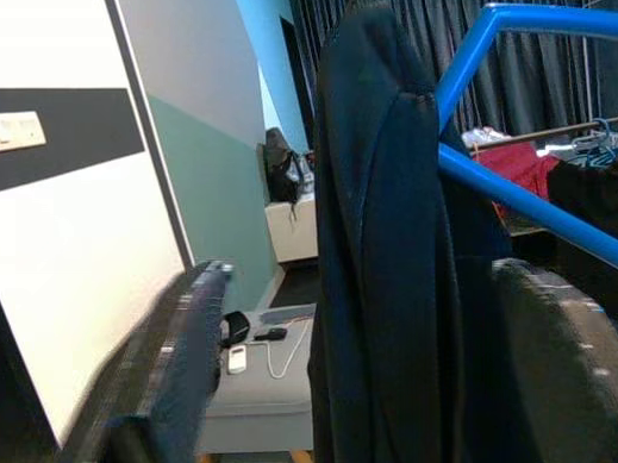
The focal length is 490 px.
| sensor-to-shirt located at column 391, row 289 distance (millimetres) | 120 |
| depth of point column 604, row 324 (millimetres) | 78 |
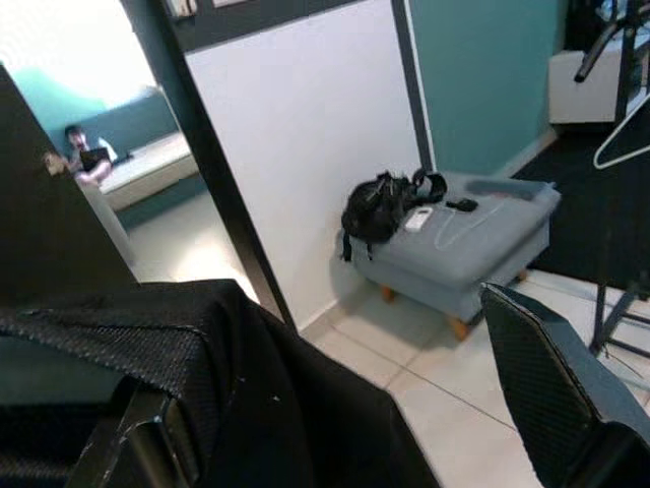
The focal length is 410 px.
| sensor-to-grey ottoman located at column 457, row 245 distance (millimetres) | 1036 |
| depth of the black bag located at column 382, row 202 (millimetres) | 1153 |
